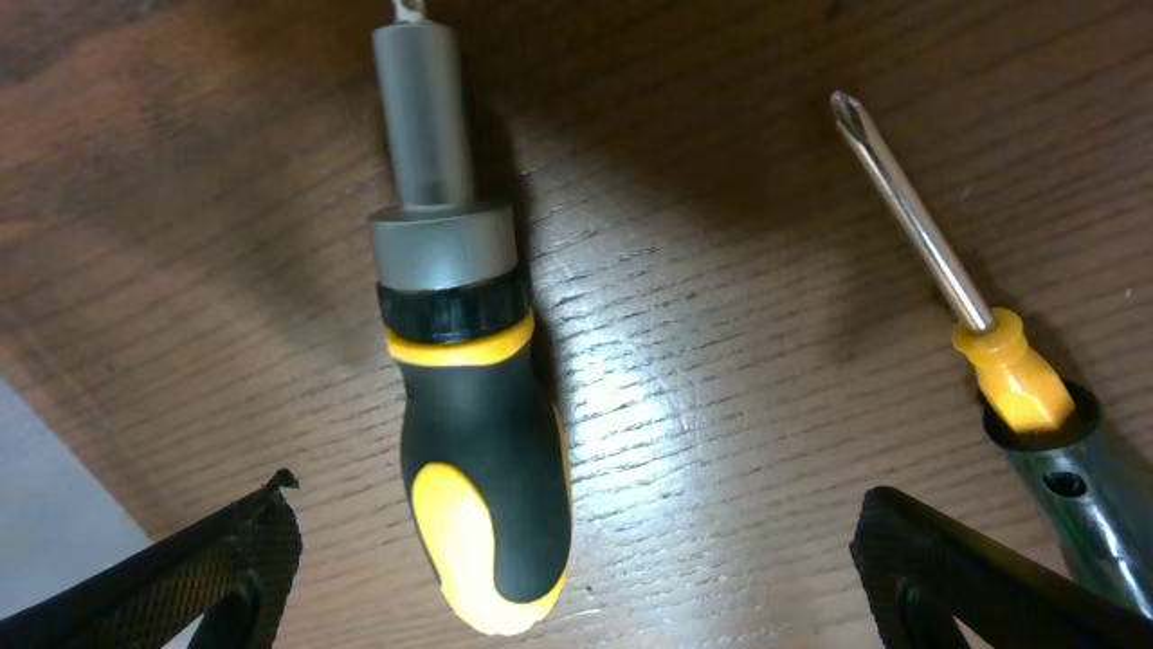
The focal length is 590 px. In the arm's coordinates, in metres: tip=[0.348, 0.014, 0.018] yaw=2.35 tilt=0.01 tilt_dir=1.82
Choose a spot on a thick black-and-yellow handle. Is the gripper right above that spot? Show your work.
Thick black-and-yellow handle: at (481, 451)
Where the gripper would land: (570, 508)
Error right in the picture ~ -0.014 m
Error up in the picture ~ 0.016 m
Picture right, in the arm's axes = (cos(yaw), sin(yaw)) = (cos(2.35), sin(2.35)) = (-0.703, 0.711)
Picture up, in the arm's axes = (-sin(yaw), cos(yaw)) = (-0.711, -0.703)
Move = error right * picture right + error up * picture up = -0.014 * (-0.703, 0.711) + 0.016 * (-0.711, -0.703) = (-0.002, -0.021) m
Goal = tip + move = (0.348, 0.014) + (-0.002, -0.021) = (0.346, -0.007) m
Distance to move = sqrt((-0.002)**2 + (-0.021)**2) = 0.021 m
Lined up (within 0.02 m)? 0.021 >= 0.02, so no
